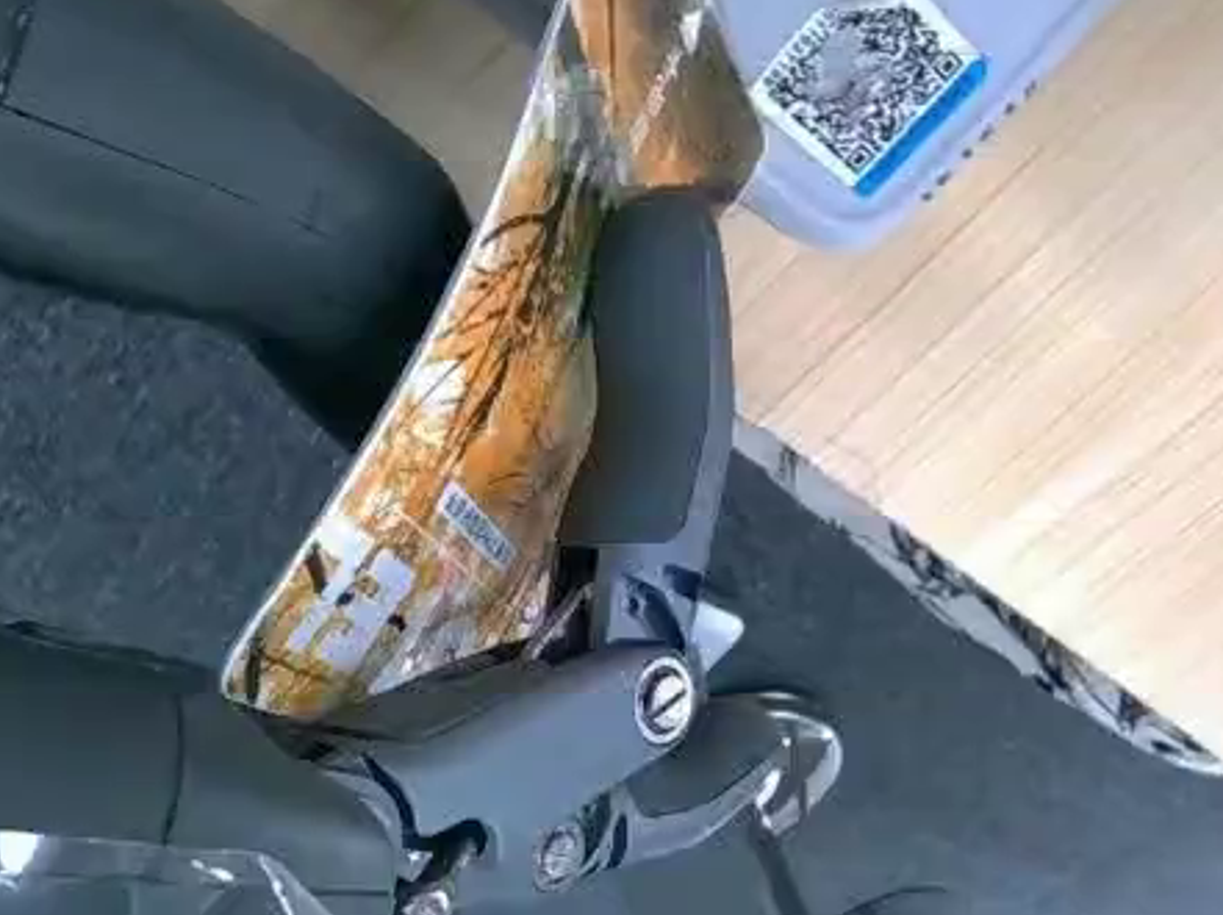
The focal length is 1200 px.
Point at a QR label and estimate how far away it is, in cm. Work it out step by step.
Pixel: (880, 67)
Edge pixels: (803, 143), (938, 8)
Size in the image = sqrt((938 - 803)^2 + (143 - 8)^2) = 191 px
Real size ≈ 2.2 cm
Depth = focal length * real size / size in the image = 1200 * 2.2 / 191 = 13.8 cm
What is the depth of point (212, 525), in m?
1.185
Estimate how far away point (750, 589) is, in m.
1.436
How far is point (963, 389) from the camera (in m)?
0.226
